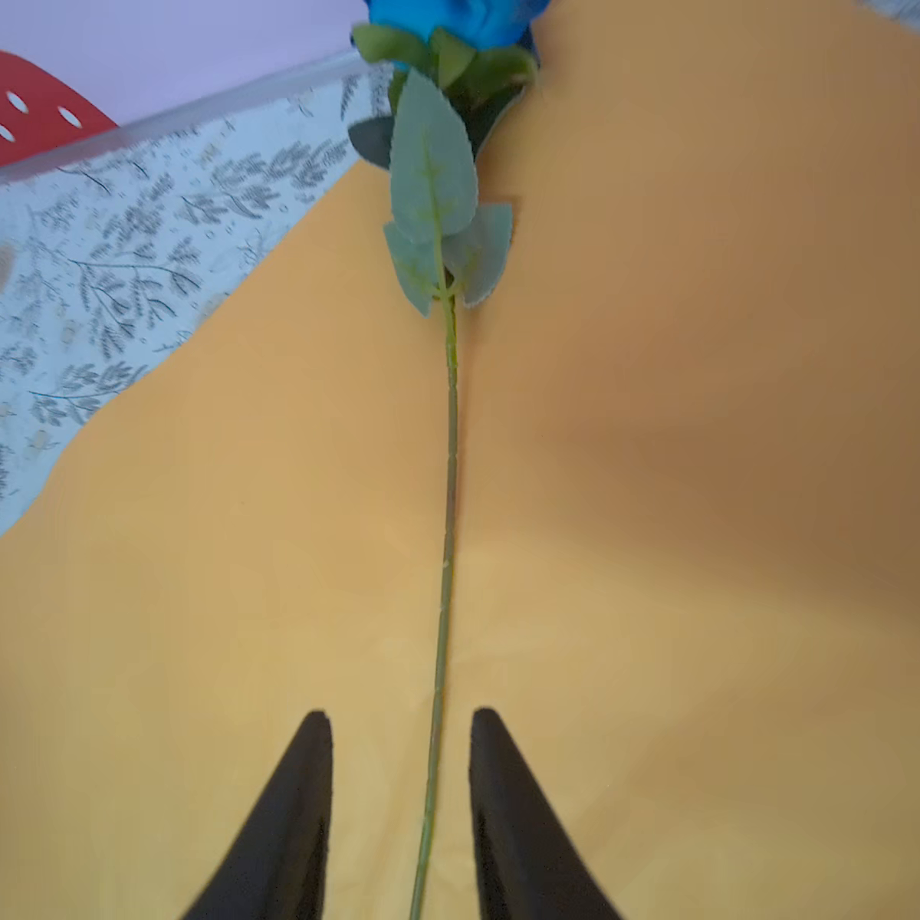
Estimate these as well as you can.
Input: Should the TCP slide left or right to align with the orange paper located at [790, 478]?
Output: Right
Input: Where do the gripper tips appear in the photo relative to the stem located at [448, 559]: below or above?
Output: Below
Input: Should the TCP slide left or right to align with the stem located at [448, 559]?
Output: Right
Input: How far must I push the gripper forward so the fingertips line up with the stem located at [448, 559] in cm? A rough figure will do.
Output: 8 cm
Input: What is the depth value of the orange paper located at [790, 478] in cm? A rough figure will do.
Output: 15 cm
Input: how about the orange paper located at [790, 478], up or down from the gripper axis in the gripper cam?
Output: Up
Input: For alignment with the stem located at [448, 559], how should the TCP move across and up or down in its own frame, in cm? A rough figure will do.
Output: 2 cm to the right; 3 cm down
